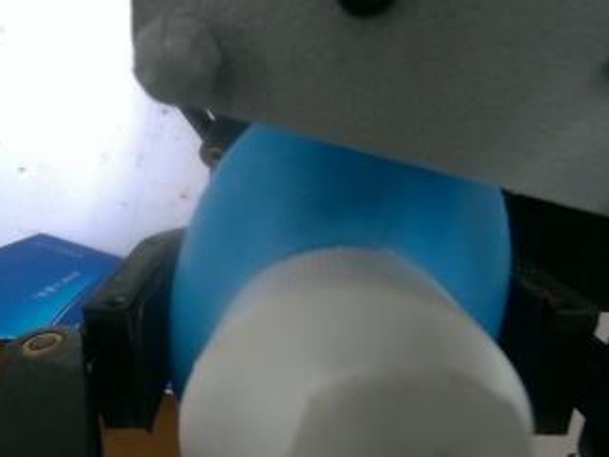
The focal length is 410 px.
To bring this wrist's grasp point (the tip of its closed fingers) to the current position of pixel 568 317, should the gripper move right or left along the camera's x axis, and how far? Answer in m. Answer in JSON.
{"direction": "right", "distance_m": 0.044}

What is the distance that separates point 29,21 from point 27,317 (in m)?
0.26

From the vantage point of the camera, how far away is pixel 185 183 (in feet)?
1.22

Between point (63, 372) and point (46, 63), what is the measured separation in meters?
0.38

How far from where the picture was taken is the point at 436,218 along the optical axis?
0.234 feet

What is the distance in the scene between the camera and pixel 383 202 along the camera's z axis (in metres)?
0.07

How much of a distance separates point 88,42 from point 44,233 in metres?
0.18

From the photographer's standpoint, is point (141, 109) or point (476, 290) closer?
point (476, 290)

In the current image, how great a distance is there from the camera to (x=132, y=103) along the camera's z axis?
0.35 m

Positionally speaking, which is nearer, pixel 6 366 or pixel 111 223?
pixel 6 366

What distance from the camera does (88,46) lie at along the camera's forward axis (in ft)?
1.12

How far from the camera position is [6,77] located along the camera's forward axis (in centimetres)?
34.7

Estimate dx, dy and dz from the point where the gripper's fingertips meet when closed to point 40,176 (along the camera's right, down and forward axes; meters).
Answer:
(-0.248, -0.057, 0.255)

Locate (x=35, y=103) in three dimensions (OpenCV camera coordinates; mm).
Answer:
(-242, -112, 352)

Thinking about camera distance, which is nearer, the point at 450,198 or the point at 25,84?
the point at 450,198

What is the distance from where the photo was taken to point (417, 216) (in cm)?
7.0

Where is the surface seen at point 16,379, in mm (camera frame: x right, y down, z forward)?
(-41, 22, 56)

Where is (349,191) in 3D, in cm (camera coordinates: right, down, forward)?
(0.7, -0.6, 6.8)

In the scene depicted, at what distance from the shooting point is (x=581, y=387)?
0.251 feet

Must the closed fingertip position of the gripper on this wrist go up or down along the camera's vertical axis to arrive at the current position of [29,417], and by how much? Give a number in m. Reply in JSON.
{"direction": "down", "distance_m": 0.016}

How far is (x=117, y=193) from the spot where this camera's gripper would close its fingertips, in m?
0.32

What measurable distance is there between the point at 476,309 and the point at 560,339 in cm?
1.5

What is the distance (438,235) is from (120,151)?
0.35 m

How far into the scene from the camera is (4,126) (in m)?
0.36
